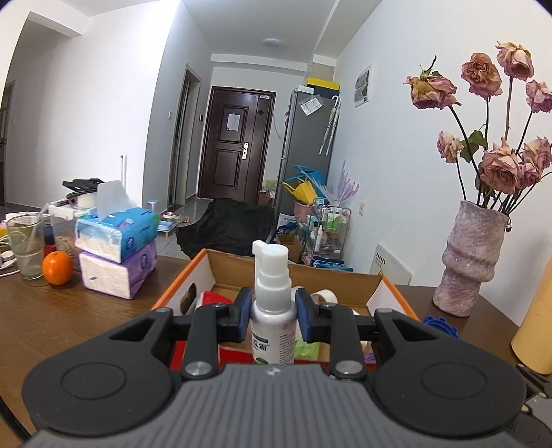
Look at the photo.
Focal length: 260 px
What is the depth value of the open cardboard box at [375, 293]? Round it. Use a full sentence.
Along the camera's viewing axis, the open cardboard box at [375, 293] is 0.4 meters out.
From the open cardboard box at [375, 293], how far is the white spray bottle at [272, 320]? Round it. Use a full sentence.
The 3D distance between the open cardboard box at [375, 293] and the white spray bottle at [272, 320] comes to 0.4 meters.
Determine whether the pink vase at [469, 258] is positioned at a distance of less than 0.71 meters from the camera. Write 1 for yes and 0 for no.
1
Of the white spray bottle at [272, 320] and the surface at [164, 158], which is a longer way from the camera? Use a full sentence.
Comparing the surface at [164, 158] and the white spray bottle at [272, 320], the more distant object is the surface at [164, 158].
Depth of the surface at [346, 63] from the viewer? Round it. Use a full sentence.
The estimated depth of the surface at [346, 63] from the camera is 2.5 meters.
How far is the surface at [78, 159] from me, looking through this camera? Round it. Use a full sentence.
Relative to the camera, the surface at [78, 159] sits at a depth of 2.3 meters.
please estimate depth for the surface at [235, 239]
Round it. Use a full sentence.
The depth of the surface at [235, 239] is 1.7 meters.
